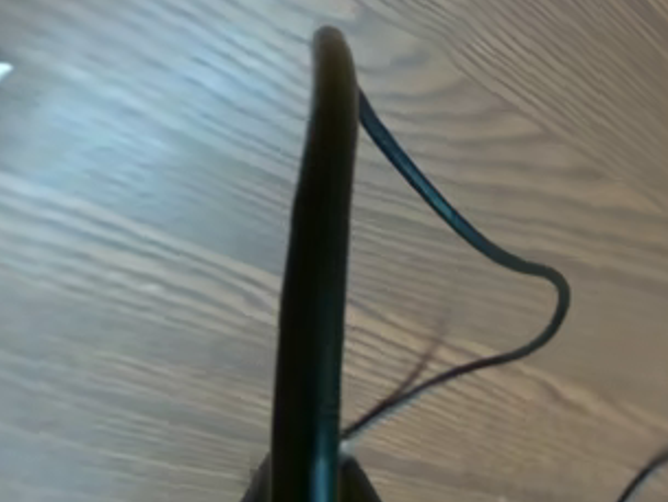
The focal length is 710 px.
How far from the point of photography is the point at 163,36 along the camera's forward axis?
10.69 inches

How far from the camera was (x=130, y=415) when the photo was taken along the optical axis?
0.309 metres

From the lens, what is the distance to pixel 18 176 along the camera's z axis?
0.260 meters

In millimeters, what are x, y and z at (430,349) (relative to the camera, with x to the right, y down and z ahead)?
(51, 52, 382)

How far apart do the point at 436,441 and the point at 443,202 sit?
0.454 feet

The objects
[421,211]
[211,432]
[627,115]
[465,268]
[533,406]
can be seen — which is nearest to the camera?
[211,432]

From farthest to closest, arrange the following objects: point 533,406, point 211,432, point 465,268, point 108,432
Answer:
1. point 533,406
2. point 465,268
3. point 211,432
4. point 108,432

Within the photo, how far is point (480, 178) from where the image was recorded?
14.43 inches

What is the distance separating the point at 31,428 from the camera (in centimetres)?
29.0

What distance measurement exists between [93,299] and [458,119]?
0.190 meters

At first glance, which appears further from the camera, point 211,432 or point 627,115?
point 627,115

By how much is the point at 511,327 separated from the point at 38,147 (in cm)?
26.9

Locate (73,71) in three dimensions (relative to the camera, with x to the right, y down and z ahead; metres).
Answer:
(-0.096, -0.066, 0.259)

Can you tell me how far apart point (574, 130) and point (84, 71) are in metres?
0.258

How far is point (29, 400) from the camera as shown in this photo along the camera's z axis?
286 mm

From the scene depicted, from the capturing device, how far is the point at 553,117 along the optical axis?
37.8 centimetres

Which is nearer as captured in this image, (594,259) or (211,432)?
(211,432)

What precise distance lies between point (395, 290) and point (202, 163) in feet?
0.399

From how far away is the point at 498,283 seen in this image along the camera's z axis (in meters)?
0.393

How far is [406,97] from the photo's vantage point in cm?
33.1

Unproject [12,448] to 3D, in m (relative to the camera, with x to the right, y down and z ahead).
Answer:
(-0.131, 0.080, 0.288)

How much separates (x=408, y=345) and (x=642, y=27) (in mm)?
218

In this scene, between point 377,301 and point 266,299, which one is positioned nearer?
point 266,299
